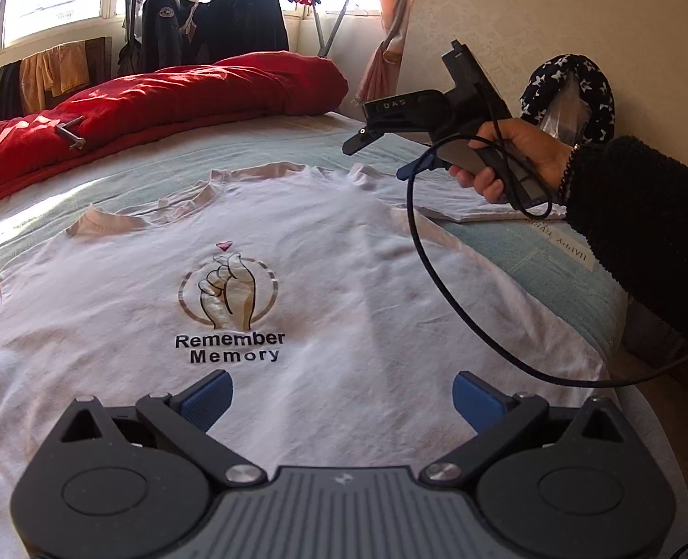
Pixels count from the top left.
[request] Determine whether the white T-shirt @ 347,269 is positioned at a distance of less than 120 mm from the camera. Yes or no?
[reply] No.
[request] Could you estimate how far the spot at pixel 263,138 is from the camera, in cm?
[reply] 63.2 cm.
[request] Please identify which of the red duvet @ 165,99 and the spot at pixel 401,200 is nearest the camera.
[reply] The spot at pixel 401,200.
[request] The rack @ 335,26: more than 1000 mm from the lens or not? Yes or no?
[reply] Yes.
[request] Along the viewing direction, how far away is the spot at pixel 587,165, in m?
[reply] 0.232 m.
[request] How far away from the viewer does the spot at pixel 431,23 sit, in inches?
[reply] 57.2 in.
